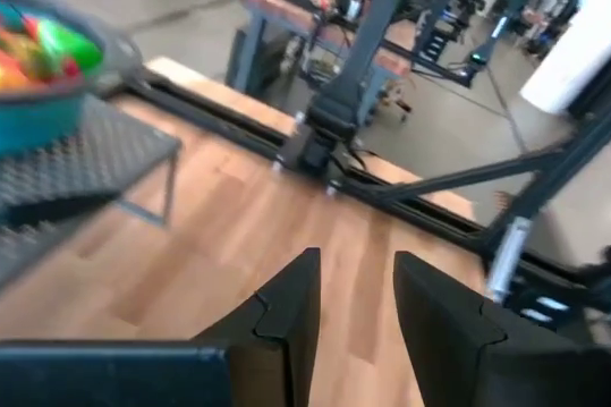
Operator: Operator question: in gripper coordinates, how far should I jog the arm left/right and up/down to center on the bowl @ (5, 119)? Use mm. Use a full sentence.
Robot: The alignment correction needed for the bowl @ (5, 119) in the gripper's own frame is 247 mm left and 25 mm up.
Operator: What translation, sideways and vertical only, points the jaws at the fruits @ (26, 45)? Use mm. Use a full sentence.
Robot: To center the fruits @ (26, 45) on the tool axis, the gripper moves 258 mm left and 79 mm up.
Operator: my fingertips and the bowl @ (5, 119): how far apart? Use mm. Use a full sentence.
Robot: Measured from the fingertips, the bowl @ (5, 119) is 305 mm away.
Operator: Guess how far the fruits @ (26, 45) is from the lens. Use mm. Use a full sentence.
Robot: The depth of the fruits @ (26, 45) is 302 mm.
